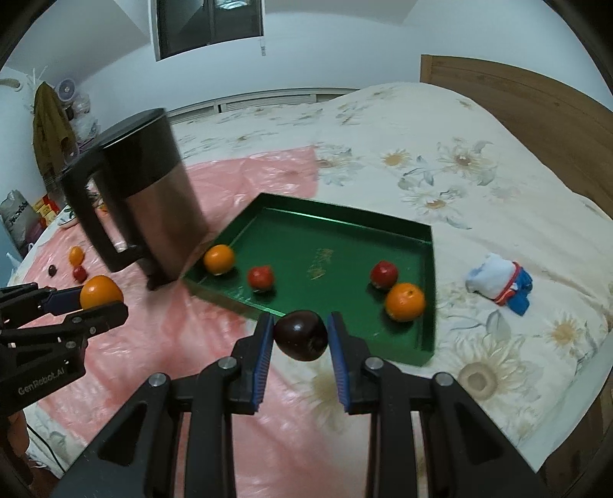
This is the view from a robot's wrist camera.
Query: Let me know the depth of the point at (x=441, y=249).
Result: 12.9 in.
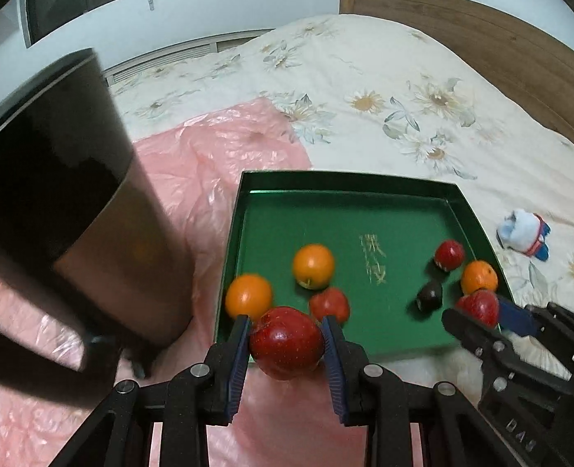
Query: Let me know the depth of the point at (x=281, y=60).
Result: 26.4 in.
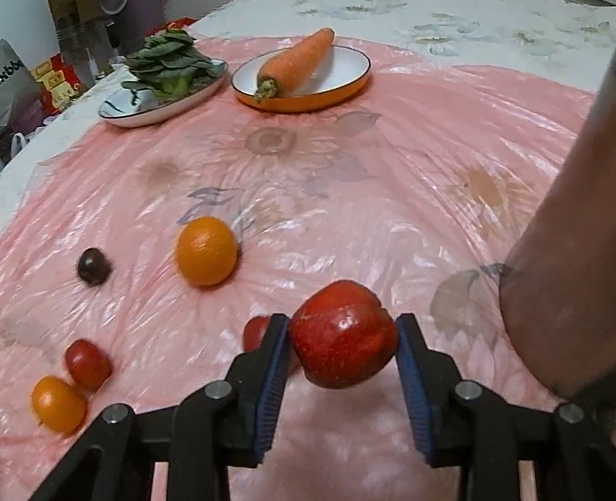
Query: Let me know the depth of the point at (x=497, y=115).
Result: 12.0 in.
